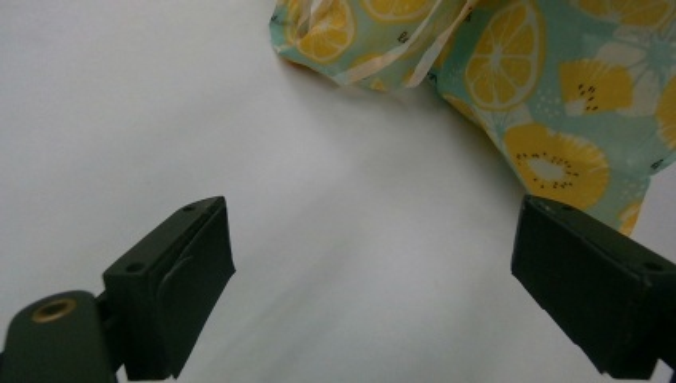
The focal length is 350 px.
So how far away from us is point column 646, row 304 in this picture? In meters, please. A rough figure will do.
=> 0.06 meters
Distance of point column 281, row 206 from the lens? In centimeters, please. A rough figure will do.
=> 19 centimeters
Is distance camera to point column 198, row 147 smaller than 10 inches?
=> yep
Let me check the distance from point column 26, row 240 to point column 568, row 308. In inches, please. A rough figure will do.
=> 9 inches
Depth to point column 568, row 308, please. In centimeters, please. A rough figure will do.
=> 8 centimeters
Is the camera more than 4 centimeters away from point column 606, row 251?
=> yep
